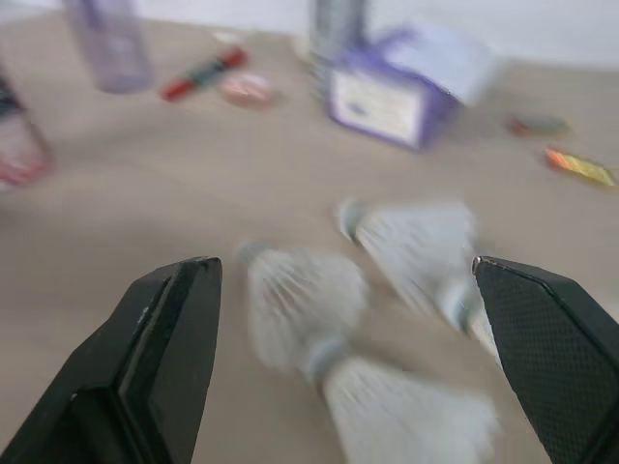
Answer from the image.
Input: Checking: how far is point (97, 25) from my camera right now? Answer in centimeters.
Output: 39.9 cm
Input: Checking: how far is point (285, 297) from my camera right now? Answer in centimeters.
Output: 18.8 cm
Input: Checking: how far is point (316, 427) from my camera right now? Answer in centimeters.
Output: 15.8 cm
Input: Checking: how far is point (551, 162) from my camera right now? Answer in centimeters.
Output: 31.4 cm
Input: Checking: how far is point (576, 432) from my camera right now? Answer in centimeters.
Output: 6.4 cm
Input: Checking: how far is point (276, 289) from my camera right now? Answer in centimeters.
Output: 19.0 cm
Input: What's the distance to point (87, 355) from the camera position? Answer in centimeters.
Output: 5.9 cm
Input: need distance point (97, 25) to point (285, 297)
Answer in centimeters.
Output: 39.5 cm
